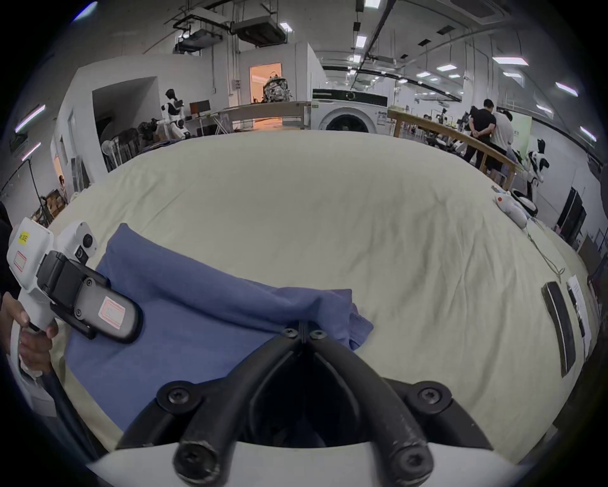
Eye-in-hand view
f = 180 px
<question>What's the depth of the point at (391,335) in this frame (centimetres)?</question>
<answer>Approx. 11.5 cm</answer>
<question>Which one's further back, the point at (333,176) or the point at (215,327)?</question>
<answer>The point at (333,176)</answer>
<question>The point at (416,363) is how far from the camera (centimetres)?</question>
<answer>Approx. 9.5 cm</answer>
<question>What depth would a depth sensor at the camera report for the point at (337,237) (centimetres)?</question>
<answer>Approx. 18.7 cm</answer>
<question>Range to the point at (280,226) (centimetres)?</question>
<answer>Approx. 19.8 cm</answer>
